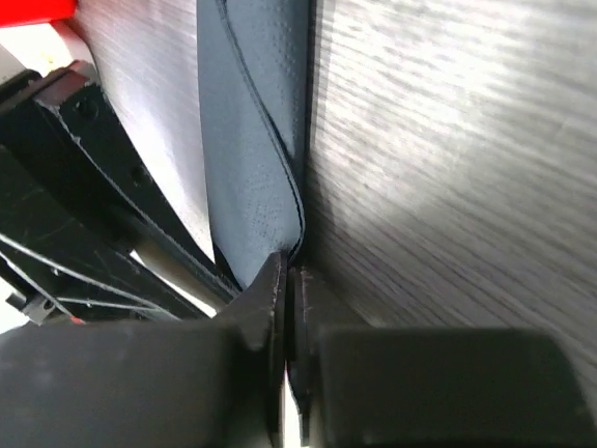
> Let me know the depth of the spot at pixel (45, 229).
140 millimetres.
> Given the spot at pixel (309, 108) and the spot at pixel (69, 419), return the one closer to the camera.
The spot at pixel (69, 419).
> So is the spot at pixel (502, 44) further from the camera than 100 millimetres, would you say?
No.
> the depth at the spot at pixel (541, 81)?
65 millimetres.
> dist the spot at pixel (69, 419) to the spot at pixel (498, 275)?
82 millimetres.
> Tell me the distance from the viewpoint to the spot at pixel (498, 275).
86 millimetres.
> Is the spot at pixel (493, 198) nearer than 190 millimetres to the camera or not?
Yes.
